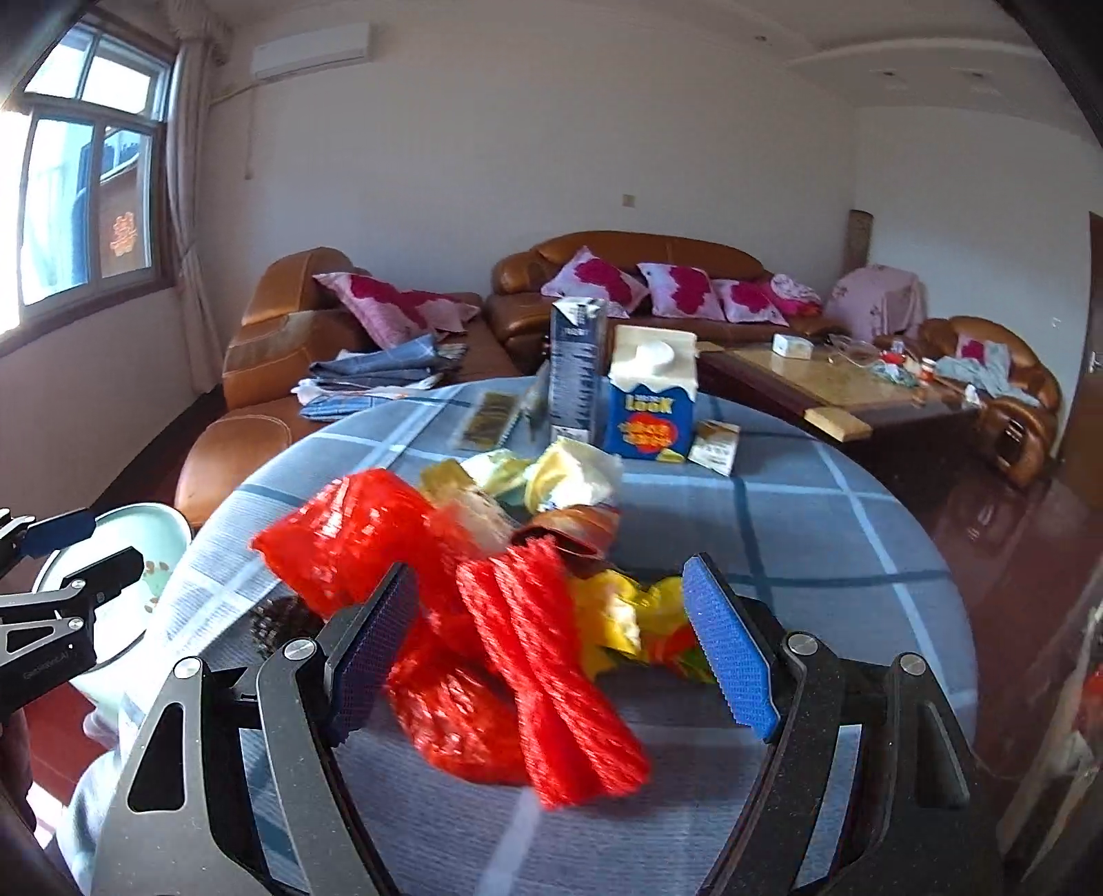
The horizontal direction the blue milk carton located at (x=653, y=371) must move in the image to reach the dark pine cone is left.
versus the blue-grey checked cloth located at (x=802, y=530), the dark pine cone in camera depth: closer
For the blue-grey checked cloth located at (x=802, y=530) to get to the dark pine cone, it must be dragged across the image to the left.
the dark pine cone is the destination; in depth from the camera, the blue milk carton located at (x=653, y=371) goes closer
